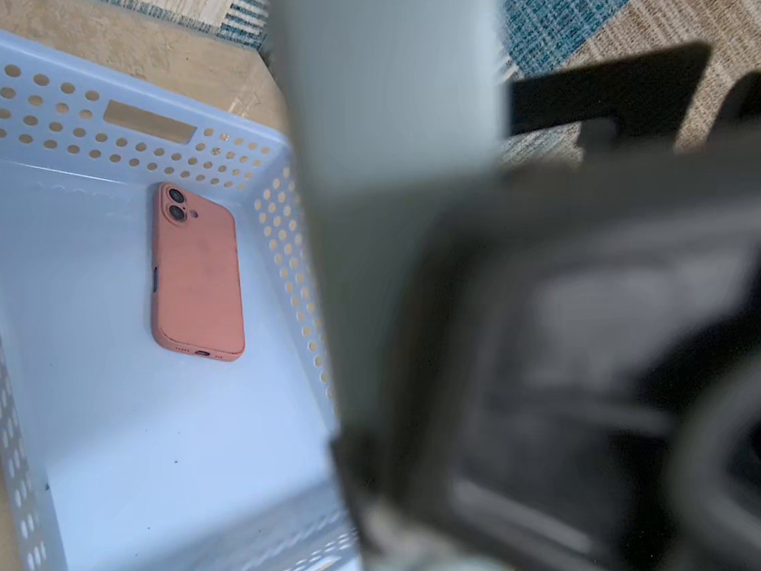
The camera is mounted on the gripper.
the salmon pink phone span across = 7.4 centimeters
